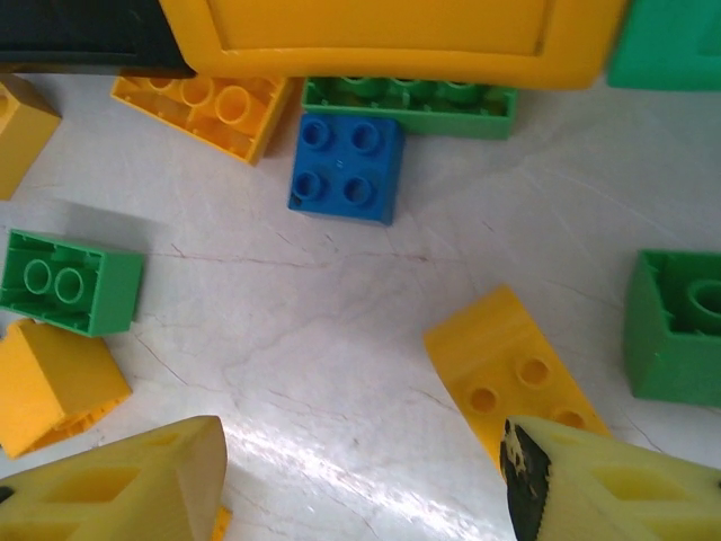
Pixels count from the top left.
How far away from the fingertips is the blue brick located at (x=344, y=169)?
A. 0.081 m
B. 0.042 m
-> A
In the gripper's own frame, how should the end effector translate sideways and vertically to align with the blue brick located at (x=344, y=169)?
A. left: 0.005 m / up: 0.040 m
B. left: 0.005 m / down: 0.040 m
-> A
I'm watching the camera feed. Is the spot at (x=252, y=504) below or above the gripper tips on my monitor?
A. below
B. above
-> A
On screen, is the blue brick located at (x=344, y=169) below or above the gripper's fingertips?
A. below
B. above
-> B
